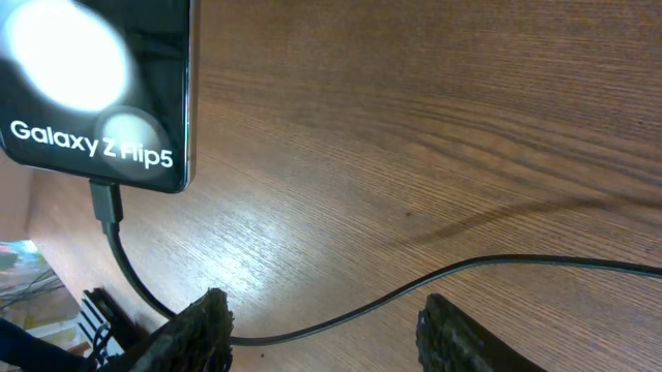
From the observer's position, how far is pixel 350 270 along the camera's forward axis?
259 mm

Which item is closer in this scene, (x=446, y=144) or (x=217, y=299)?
(x=217, y=299)

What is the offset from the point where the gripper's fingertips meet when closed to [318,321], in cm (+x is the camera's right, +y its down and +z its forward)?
(-0.8, 7.8, 18.0)

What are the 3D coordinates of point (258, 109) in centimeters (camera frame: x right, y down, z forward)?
(-6.7, -7.3, 32.3)

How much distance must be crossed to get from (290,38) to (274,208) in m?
0.155

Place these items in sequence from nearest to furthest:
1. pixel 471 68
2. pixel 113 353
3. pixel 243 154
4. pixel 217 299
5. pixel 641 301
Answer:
1. pixel 217 299
2. pixel 641 301
3. pixel 471 68
4. pixel 243 154
5. pixel 113 353

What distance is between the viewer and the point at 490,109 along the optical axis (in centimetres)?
20.8

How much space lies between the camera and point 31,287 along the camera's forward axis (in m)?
1.965

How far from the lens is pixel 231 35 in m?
0.350

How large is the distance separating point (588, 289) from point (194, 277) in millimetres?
346

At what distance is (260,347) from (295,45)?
27.8 cm

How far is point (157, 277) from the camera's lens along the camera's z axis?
409 mm

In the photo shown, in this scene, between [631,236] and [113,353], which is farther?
[113,353]

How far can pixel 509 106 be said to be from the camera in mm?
203

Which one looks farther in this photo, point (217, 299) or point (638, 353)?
point (638, 353)

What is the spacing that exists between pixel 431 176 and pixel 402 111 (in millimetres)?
52

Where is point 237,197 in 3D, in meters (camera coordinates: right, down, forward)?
(-0.090, 0.013, 0.334)

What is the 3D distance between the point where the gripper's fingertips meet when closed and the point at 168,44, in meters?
0.095

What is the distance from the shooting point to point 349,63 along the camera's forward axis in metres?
0.268

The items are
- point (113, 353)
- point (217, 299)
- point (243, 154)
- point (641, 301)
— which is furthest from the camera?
point (113, 353)

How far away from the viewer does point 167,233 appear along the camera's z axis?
40.1 centimetres

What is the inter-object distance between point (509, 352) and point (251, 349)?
302 mm

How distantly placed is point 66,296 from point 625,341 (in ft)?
8.986

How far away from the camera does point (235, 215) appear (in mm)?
335

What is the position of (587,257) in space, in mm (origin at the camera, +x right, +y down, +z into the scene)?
(139, 39, 179)

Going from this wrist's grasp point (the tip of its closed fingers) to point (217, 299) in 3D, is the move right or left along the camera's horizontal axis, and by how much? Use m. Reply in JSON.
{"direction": "left", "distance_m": 0.028}

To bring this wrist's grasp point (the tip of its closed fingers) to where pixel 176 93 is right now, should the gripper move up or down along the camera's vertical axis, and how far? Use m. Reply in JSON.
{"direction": "up", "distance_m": 0.065}
